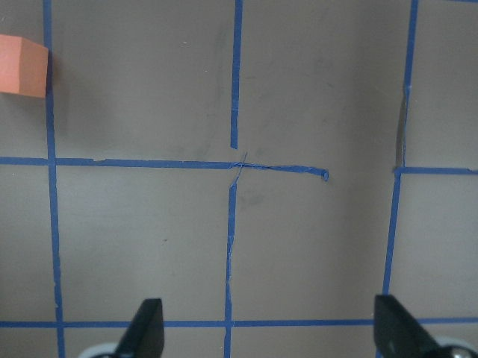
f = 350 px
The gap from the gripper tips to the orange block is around 40.1 cm.
